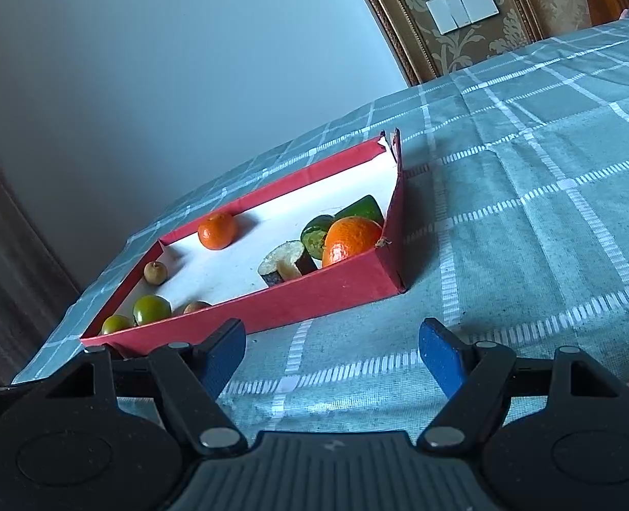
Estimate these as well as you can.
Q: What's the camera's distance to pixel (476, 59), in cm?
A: Around 78.3 cm.
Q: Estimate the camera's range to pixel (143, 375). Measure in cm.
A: Around 8.6 cm.
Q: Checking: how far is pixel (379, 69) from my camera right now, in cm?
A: Around 86.4 cm.
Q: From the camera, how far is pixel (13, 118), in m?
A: Around 0.885 m.
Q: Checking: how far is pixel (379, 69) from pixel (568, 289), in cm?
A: Around 86.4 cm.
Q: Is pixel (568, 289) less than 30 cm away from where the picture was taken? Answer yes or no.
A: Yes.
